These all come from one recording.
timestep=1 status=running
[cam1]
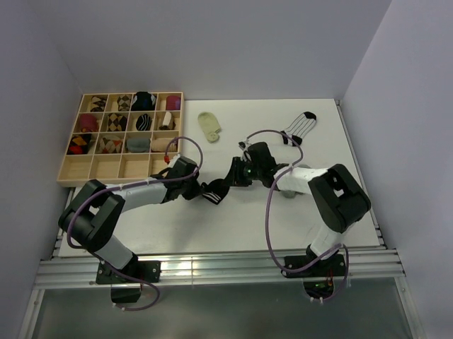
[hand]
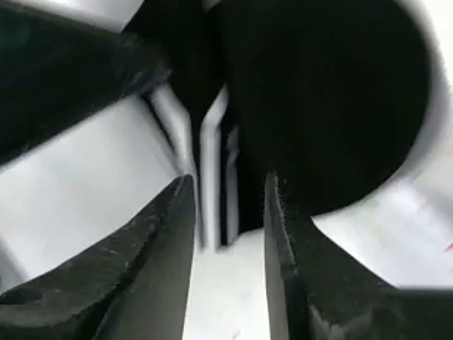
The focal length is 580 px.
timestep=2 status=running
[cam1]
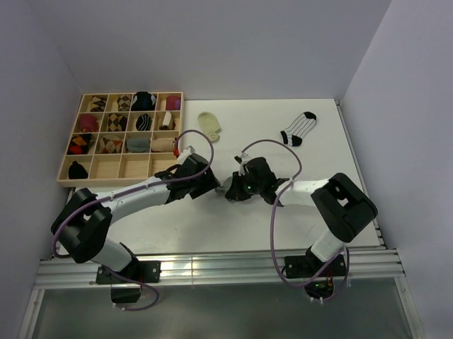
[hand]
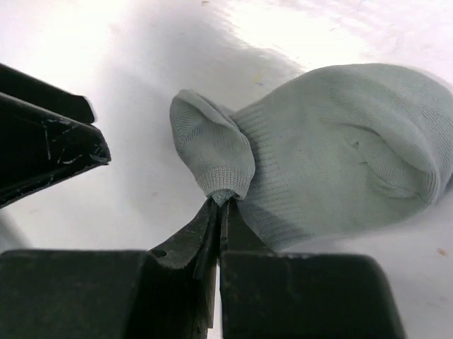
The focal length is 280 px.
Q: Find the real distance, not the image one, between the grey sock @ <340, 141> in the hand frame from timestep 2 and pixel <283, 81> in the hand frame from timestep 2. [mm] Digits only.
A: 43
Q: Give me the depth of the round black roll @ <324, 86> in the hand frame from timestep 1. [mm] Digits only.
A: 171
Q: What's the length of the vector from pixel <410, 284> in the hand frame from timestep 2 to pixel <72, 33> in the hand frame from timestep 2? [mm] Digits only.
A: 284
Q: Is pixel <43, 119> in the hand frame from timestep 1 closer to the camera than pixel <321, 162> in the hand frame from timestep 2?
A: no
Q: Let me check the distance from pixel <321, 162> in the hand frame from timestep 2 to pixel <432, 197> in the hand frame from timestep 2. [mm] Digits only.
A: 46
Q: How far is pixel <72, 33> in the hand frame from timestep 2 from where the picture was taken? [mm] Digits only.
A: 224
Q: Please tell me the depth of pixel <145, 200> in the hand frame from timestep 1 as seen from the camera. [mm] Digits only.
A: 268
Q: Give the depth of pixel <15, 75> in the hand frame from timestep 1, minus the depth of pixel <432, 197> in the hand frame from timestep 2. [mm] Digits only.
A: 79
